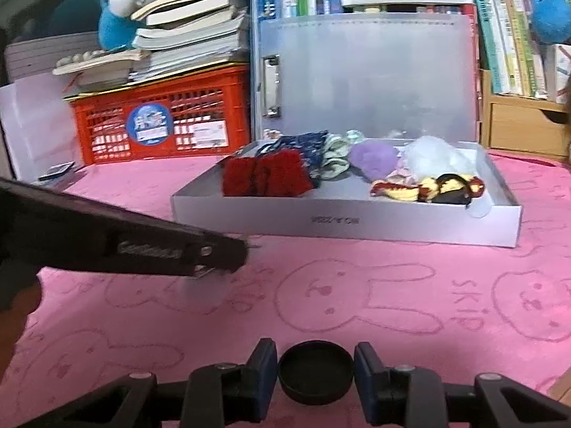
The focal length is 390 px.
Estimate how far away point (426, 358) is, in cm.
19.2
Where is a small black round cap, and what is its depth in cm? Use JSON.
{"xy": [315, 386], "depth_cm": 13.9}
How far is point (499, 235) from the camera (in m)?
0.279
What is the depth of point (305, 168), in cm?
41.5
